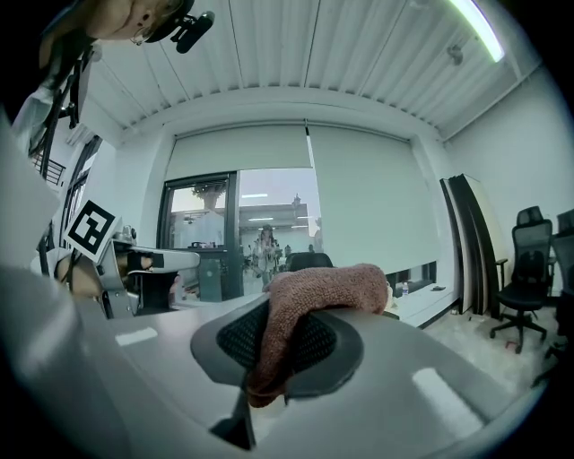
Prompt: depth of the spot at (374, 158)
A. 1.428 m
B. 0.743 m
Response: A

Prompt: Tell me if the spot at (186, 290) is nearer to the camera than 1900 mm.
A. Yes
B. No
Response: A

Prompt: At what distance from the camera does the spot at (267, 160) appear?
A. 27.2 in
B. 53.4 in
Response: B

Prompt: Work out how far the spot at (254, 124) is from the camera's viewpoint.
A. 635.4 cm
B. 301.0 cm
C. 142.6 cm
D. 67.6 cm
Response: C

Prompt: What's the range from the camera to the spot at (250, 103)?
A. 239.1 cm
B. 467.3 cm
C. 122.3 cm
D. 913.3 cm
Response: C

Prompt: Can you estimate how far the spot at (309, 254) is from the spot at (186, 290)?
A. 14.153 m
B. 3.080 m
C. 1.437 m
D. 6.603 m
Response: C

